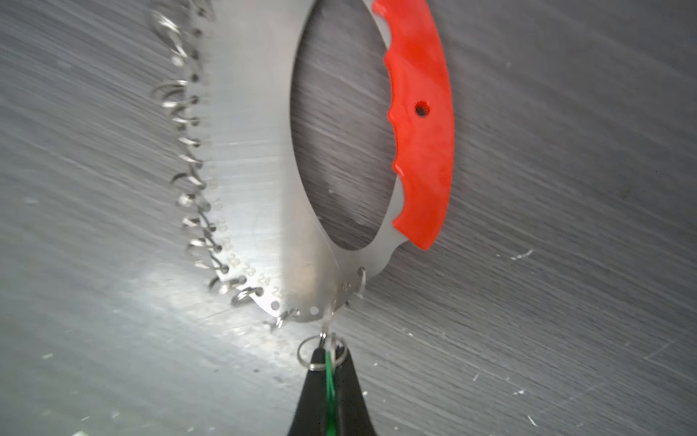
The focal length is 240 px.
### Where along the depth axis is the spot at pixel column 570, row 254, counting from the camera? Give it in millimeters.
around 129mm

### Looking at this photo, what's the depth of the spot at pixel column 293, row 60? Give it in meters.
around 0.119m

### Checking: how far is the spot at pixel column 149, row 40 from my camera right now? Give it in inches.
around 4.9in

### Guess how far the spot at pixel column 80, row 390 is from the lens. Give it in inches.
around 5.6in

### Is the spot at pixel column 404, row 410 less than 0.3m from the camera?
yes

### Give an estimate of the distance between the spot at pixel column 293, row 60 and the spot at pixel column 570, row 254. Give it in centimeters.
around 17.1cm

